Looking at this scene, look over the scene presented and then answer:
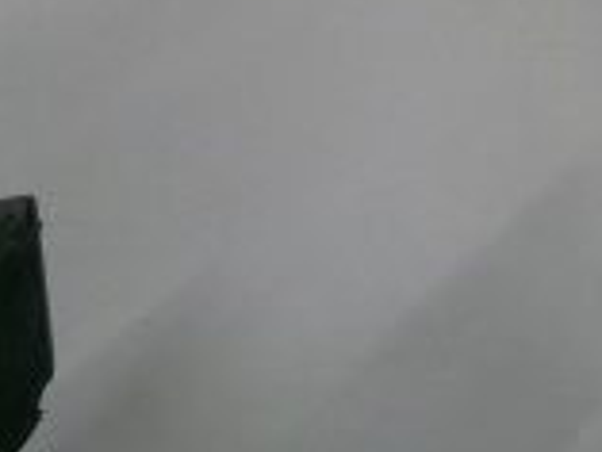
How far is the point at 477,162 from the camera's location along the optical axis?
135 mm

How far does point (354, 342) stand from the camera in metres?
0.12

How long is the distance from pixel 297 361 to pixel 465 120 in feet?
0.16

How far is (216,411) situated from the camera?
0.387 feet

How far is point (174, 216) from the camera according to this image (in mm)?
130

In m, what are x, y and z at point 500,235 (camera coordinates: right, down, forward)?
(0.031, 0.001, 0.130)

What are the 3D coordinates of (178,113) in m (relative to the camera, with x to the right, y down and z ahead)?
(-0.020, -0.019, 0.138)

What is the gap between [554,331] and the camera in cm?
12.3

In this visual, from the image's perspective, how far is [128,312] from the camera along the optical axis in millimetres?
124

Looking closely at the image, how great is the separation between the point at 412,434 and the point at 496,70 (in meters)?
0.06

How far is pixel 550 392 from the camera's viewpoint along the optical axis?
4.71 inches

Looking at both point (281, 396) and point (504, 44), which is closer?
point (281, 396)

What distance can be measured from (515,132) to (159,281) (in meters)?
0.06

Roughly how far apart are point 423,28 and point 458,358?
60 mm

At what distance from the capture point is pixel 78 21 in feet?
0.48

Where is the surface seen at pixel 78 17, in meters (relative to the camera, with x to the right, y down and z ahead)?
(-0.039, -0.037, 0.146)

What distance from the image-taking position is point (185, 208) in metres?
0.13

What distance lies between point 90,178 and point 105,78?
0.063 feet

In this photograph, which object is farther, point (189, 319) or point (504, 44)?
point (504, 44)

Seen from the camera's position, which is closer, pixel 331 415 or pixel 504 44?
pixel 331 415
